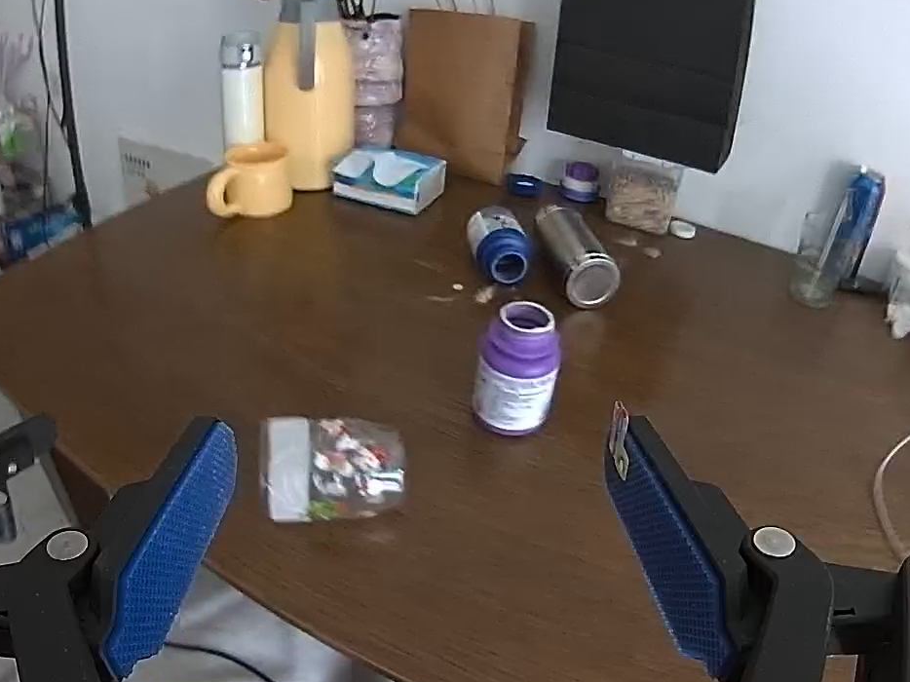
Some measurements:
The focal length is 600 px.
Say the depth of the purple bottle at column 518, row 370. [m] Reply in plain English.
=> From where the picture was taken, the purple bottle at column 518, row 370 is about 0.436 m away.
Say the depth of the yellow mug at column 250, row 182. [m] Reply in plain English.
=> From where the picture was taken, the yellow mug at column 250, row 182 is about 0.766 m away.
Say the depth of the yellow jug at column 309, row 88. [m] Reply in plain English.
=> From where the picture was taken, the yellow jug at column 309, row 88 is about 0.790 m away.
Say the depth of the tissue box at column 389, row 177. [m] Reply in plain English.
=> From where the picture was taken, the tissue box at column 389, row 177 is about 0.790 m away.
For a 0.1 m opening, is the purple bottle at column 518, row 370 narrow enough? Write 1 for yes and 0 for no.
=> 1
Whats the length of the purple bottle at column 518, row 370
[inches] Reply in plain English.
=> The actual length of the purple bottle at column 518, row 370 is close to 4.4 in.
